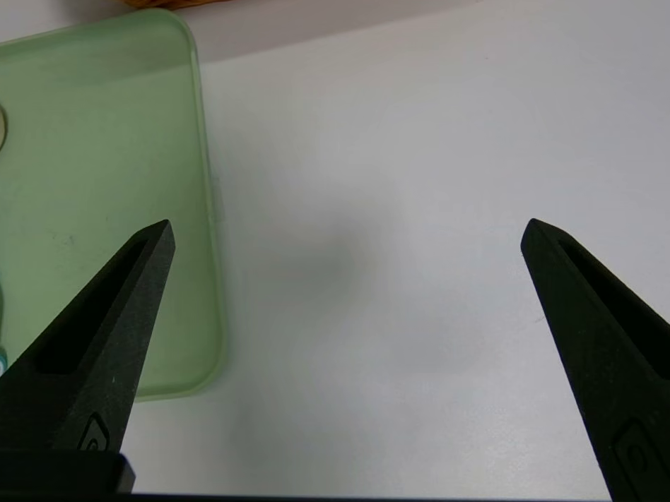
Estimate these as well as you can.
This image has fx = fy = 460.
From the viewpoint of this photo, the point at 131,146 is 12.5 inches away.
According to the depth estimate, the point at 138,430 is 11.5 inches from the camera.
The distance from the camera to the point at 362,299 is 11.5 inches.
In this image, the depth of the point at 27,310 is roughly 12.1 inches.
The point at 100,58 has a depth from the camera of 12.9 inches.
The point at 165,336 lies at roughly 11.7 inches from the camera.
